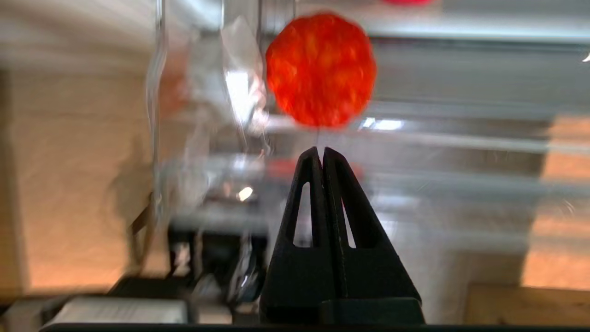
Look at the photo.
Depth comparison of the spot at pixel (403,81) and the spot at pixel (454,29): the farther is the spot at pixel (403,81).
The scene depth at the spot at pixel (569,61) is 0.278 m.
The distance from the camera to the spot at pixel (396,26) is 0.263 m.
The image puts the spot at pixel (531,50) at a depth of 0.278 m.
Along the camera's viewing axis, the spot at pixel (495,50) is 0.281 m out.
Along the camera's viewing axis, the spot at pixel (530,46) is 0.273 m out.
